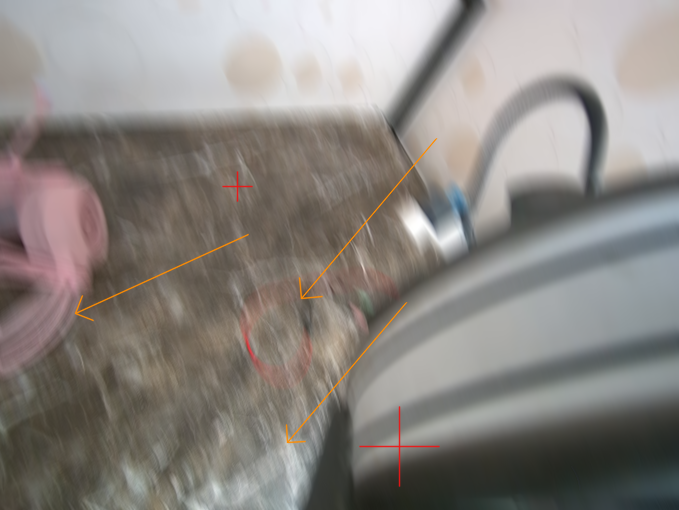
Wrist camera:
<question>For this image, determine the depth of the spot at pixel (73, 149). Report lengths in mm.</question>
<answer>Around 452 mm.</answer>
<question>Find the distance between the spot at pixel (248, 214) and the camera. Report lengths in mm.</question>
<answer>Its depth is about 519 mm.</answer>
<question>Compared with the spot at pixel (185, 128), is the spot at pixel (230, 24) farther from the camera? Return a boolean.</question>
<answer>False</answer>
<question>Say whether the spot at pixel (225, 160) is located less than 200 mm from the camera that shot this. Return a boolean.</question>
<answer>False</answer>
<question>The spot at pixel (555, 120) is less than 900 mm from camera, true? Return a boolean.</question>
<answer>True</answer>
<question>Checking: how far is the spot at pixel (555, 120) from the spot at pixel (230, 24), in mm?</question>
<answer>My estimate is 604 mm.</answer>
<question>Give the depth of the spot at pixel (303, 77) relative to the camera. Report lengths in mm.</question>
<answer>Estimated at 593 mm.</answer>
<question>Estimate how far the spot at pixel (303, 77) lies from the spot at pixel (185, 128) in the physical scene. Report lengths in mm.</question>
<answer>~247 mm</answer>
